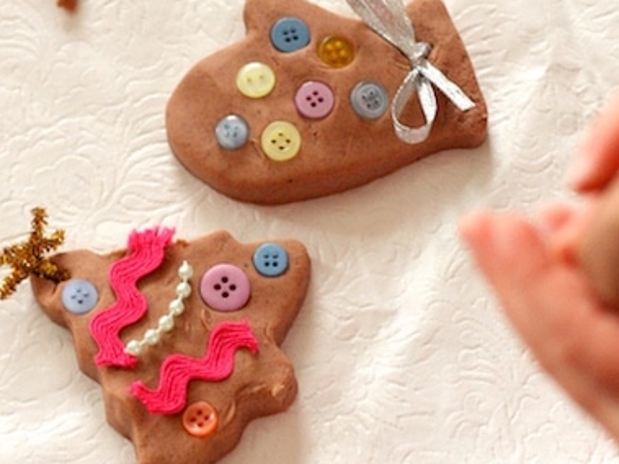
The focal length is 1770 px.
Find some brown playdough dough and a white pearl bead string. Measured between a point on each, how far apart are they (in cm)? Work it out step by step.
Brown playdough dough: at (333, 133), depth ≈ 56.8 cm
White pearl bead string: at (165, 317), depth ≈ 54.1 cm
Offset across the image ≈ 7.7 cm
Depth offset = 56.8 − 54.1 = 2.7 cm
Distance = √(offset across the image² + depth offset²) = √(7.7² + 2.7²) = 8.2 cm
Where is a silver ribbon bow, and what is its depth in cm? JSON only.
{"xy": [407, 44], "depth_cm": 57.9}
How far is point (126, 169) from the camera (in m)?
0.574
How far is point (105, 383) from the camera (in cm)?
53.4
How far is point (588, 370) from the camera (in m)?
0.367
